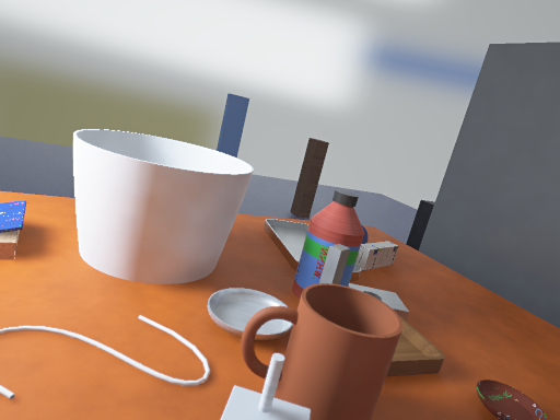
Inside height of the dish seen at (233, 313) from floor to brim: 1.1 centimeters
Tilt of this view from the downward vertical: 76°
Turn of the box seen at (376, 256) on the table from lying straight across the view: 44°
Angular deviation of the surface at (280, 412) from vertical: 90°
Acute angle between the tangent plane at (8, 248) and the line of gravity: 0°
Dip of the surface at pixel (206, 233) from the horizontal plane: 81°
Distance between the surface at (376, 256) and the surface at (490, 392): 30.0 centimeters
